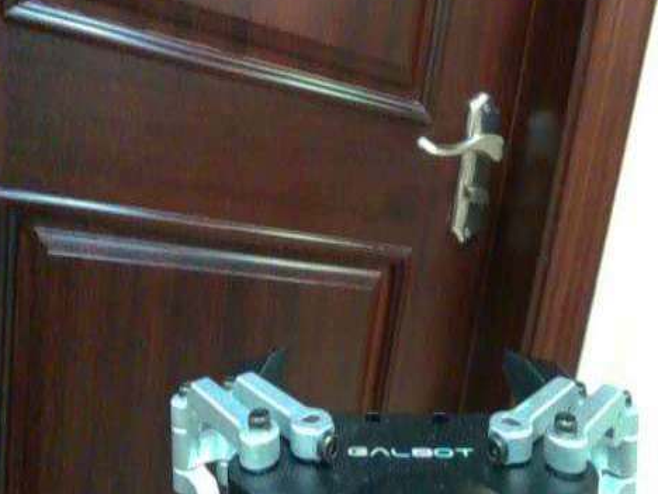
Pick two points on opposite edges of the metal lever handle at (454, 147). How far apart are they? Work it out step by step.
True size ≈ 10.0 cm
Edges: (422, 147), (502, 147)
Apparent size = 502 − 422 = 80 px
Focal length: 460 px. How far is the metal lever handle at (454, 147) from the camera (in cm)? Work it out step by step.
Distance from the camera = focal length × true size / apparent size = 460 × 10.0 / 80 = 57.5 cm
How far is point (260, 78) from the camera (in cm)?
50.8
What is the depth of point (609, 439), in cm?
14.4
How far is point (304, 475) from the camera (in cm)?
12.5
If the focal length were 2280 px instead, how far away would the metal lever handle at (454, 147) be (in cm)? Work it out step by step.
Distance from the camera = focal length × true size / apparent size = 2280 × 10.0 / 80 = 285.0 cm
